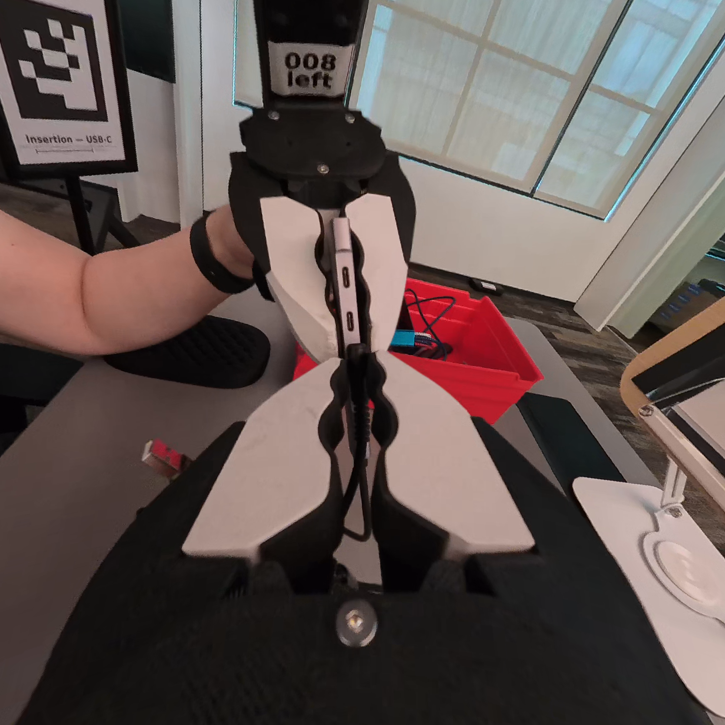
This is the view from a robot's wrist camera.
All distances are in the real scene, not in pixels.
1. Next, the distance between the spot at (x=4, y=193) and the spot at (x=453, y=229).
about 118.6 inches
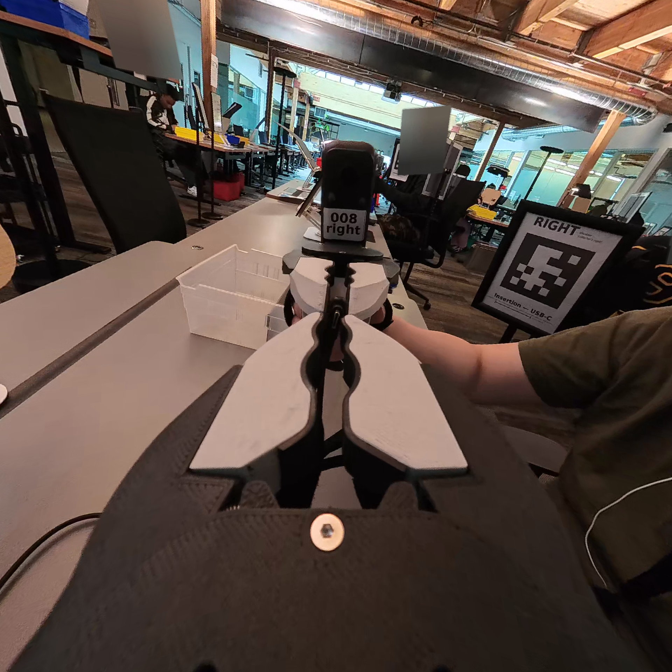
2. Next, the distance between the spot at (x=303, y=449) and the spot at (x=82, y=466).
about 13.0 inches
